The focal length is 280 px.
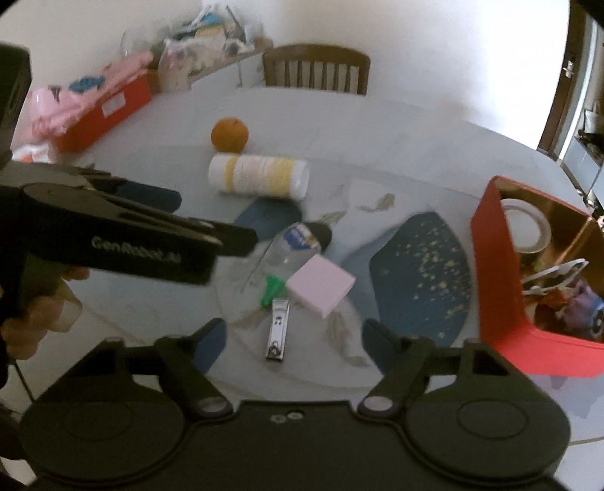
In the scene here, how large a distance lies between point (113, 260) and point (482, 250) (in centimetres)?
28.4

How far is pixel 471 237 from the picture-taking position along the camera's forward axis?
0.261 meters

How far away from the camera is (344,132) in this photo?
0.407m

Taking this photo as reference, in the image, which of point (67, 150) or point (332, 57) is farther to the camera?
point (332, 57)

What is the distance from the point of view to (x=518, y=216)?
0.224 meters

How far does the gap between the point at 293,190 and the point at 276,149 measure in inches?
5.31

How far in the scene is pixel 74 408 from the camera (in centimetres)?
4.3

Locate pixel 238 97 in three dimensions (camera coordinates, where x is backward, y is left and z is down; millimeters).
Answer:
(-547, 126, -360)

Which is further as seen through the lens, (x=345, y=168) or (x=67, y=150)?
(x=67, y=150)

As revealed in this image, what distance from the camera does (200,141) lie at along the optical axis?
1.370 ft

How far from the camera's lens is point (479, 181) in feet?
1.062

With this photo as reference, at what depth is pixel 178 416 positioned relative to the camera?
0.050 metres

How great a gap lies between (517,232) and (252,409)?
286mm

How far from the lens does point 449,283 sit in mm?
228

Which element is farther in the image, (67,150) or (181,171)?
(67,150)

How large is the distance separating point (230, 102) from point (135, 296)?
1.562 ft

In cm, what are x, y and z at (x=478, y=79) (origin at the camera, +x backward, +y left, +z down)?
(-78.7, -74.7, -72.7)
